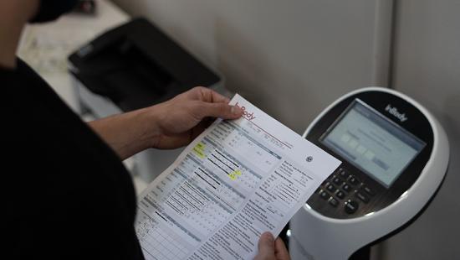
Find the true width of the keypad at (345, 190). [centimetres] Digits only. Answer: 9.1
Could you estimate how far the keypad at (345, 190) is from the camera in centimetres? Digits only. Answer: 103.3
